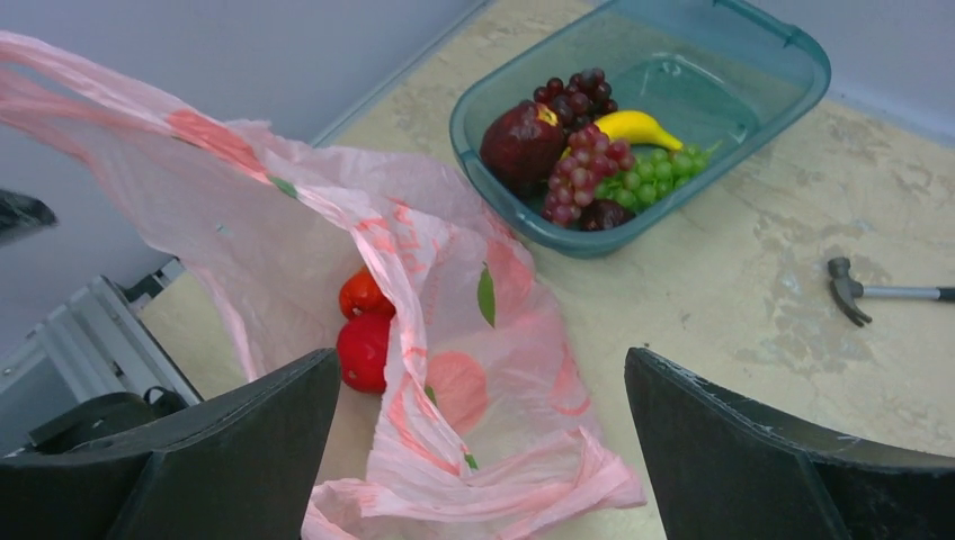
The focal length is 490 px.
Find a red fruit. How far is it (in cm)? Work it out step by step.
Pixel: (363, 336)
Edge pixels: (358, 390), (365, 313)
Apparent size = sqrt((365 - 358)^2 + (390 - 313)^2) = 77 px
Actual size ≈ 6.9 cm
Depth = focal length * actual size / apparent size = 490 * 6.9 / 77 = 43.9 cm
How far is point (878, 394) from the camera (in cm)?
41.4
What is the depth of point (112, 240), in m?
0.561
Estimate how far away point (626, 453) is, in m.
0.421
